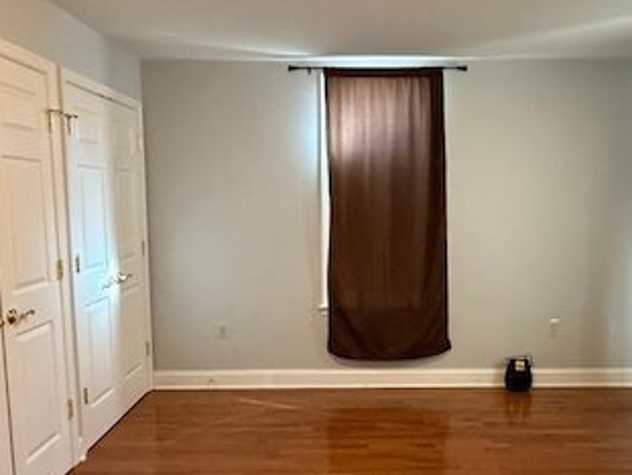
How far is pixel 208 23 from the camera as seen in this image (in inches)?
115

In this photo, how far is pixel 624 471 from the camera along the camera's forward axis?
2.52 metres

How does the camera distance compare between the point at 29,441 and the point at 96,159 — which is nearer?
the point at 29,441

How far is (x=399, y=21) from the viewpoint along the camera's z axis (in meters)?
2.86

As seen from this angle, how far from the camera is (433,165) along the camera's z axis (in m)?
3.71

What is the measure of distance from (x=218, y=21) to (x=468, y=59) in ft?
6.04

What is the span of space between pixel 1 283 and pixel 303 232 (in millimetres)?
2050

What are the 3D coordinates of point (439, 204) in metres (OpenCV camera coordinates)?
(0.96, -0.24, 3.72)

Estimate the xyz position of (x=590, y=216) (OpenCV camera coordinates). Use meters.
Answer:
(2.12, -0.16, 3.68)

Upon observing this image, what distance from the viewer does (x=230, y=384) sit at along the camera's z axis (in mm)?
3945

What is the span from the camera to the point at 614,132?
3.62 meters

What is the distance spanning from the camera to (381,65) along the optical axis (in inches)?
147

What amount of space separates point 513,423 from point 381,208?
1.76 metres

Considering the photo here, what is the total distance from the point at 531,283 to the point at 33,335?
329 cm

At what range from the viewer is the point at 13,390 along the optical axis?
2362mm

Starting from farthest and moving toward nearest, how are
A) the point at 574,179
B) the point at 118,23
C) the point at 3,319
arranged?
the point at 574,179 > the point at 118,23 > the point at 3,319

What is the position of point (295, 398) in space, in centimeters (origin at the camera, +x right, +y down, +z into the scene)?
(-13, 122, 372)

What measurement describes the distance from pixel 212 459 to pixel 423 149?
2532 mm

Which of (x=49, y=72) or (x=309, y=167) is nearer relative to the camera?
(x=49, y=72)

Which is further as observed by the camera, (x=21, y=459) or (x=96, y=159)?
(x=96, y=159)

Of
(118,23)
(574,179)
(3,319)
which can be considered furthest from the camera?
(574,179)

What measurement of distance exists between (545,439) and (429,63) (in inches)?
106

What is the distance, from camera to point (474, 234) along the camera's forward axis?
12.4ft
